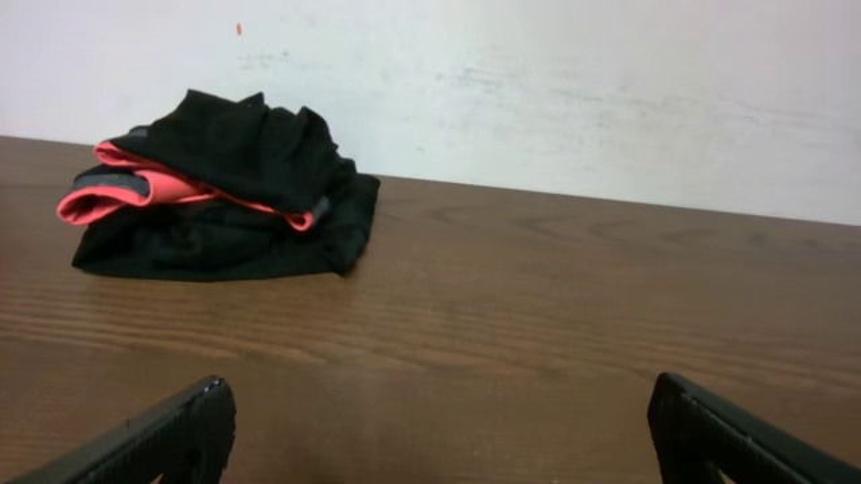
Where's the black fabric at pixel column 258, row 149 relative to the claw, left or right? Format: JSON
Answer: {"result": "left"}
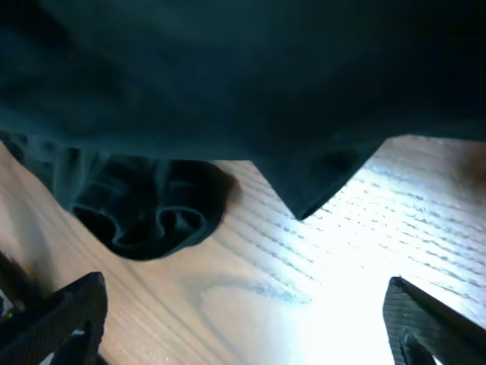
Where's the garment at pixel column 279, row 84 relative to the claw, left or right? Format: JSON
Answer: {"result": "right"}
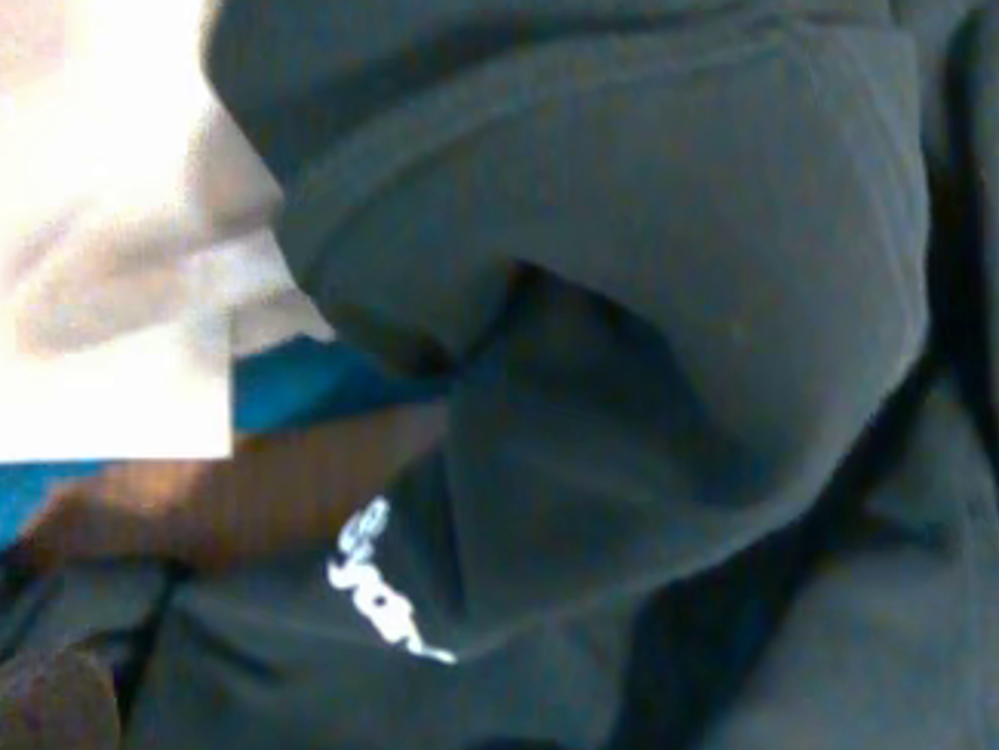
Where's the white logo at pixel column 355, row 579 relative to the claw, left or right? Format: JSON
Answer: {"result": "left"}
